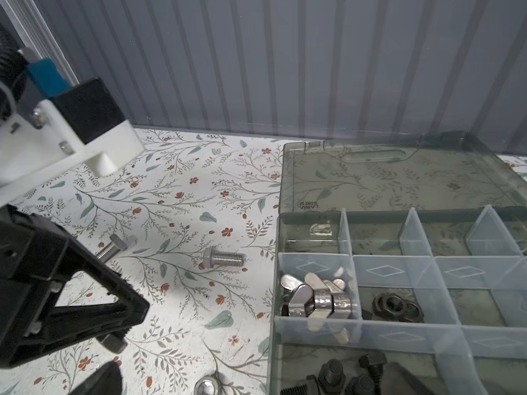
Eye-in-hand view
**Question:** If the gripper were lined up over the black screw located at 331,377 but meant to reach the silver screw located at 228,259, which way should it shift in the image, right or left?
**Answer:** left

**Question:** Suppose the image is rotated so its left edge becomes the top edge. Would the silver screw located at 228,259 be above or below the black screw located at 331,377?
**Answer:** above

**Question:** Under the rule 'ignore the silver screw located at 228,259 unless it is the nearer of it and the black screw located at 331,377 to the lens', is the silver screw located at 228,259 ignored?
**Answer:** yes

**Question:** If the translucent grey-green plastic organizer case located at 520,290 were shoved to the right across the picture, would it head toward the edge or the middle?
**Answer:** the edge

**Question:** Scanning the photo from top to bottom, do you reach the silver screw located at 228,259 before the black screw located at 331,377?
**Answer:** yes

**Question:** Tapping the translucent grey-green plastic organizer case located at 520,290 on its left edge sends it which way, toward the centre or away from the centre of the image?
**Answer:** away from the centre

